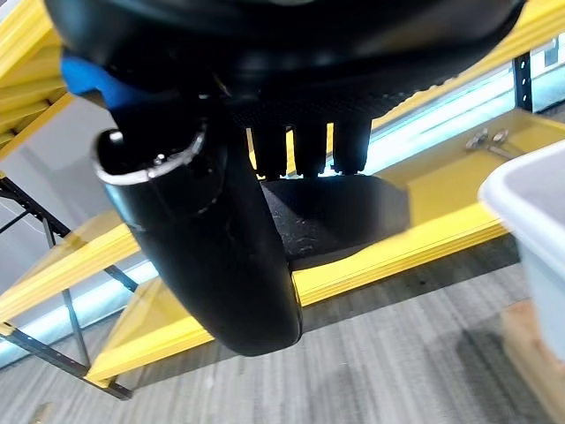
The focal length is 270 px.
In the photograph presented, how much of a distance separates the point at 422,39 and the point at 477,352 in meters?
0.74

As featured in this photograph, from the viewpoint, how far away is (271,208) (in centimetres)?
8.6

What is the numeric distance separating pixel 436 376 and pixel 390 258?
0.921 ft

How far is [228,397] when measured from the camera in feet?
2.71

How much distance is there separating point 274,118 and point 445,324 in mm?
775

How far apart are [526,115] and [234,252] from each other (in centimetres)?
106.7

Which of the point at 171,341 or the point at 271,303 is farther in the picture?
the point at 171,341

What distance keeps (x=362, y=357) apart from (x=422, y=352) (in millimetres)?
147

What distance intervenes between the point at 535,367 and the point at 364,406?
0.35 m

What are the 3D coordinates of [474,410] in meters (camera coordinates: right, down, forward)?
(0.377, 0.374, 0.512)

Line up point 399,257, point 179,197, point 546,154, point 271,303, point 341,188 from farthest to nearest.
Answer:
point 399,257, point 546,154, point 341,188, point 271,303, point 179,197

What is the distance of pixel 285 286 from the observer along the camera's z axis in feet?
0.23

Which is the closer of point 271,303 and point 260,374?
point 271,303

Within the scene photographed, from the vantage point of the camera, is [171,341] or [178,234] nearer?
[178,234]

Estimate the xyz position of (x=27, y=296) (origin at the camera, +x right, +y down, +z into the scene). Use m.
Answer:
(-0.626, 0.193, 0.653)

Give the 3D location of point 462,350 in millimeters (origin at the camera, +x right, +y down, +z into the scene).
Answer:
(407, 296, 597)

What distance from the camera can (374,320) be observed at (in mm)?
762

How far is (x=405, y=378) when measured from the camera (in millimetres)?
615

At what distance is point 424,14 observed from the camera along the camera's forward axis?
45 millimetres

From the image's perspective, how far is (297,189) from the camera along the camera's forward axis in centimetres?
9.0

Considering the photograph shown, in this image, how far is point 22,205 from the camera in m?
0.90

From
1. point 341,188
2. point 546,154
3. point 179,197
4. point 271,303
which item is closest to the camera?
point 179,197

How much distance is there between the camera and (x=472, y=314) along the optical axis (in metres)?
0.64
